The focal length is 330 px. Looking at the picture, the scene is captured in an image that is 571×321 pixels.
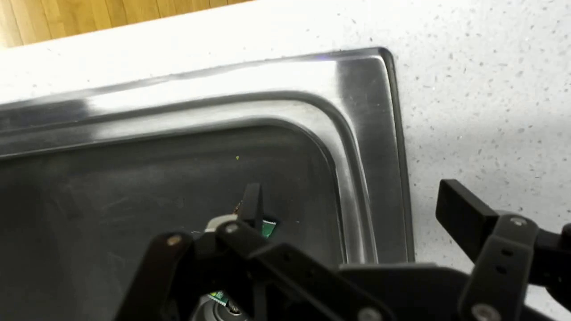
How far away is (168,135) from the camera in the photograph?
261 mm

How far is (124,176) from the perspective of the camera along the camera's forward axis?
1.324ft

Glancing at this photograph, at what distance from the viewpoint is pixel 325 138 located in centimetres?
23.3

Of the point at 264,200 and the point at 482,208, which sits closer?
the point at 482,208

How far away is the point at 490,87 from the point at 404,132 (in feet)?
0.196

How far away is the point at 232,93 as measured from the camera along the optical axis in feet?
0.757

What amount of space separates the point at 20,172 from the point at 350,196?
0.360 m

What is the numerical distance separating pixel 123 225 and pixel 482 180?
405 mm

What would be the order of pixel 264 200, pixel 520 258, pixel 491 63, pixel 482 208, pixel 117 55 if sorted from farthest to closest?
pixel 264 200
pixel 117 55
pixel 491 63
pixel 482 208
pixel 520 258

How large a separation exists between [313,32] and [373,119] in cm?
7.1

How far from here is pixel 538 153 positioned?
0.218 m

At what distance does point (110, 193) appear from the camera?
1.349 ft

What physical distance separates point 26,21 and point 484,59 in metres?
1.361

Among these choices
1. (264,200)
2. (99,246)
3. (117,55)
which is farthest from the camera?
(99,246)

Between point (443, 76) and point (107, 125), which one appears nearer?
point (443, 76)

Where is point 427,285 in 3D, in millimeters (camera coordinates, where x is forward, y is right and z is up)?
(87, 37, -34)

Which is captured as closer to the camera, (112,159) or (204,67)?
(204,67)

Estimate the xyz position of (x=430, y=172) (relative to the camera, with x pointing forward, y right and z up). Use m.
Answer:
(0.230, 0.100, -0.011)

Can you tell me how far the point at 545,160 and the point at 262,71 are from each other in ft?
0.656

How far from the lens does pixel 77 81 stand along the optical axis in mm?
248

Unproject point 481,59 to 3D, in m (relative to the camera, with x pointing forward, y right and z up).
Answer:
(0.209, 0.123, 0.063)

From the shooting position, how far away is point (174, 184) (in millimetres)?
398

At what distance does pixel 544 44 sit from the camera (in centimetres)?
20.2
